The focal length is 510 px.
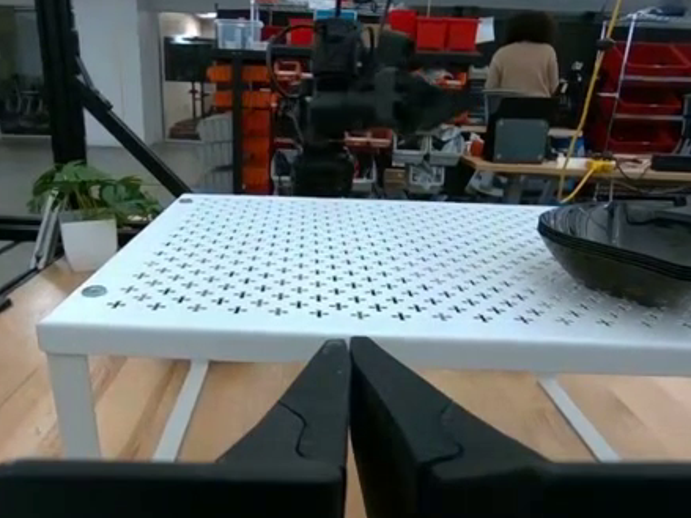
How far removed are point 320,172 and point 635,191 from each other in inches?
111.07

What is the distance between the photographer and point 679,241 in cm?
23.8

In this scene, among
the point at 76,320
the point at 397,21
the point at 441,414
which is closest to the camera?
the point at 441,414

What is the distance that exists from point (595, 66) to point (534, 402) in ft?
13.702

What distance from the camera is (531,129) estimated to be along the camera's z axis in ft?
9.053

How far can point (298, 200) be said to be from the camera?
1.290 ft

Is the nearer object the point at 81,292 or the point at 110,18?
the point at 81,292

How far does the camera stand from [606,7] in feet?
12.860

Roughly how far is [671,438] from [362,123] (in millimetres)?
413

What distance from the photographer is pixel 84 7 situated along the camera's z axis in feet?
13.038

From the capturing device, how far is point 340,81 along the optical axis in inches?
24.36

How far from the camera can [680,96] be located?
4150 millimetres

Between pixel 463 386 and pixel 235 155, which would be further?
pixel 235 155

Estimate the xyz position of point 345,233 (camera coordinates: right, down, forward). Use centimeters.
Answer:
(-0.1, -1.5, 31.5)

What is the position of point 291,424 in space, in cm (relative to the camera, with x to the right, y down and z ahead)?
(-0.7, 2.2, 6.7)

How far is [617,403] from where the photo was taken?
1.454 feet

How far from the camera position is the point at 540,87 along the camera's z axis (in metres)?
2.997

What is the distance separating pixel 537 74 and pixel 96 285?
318.7cm

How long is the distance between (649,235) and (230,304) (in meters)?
0.193

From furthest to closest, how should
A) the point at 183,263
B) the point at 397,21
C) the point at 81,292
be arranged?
the point at 397,21, the point at 183,263, the point at 81,292

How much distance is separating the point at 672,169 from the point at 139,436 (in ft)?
10.901

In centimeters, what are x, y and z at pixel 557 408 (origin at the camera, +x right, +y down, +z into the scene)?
(17.0, 12.1, 42.9)

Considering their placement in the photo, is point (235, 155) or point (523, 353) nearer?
point (523, 353)
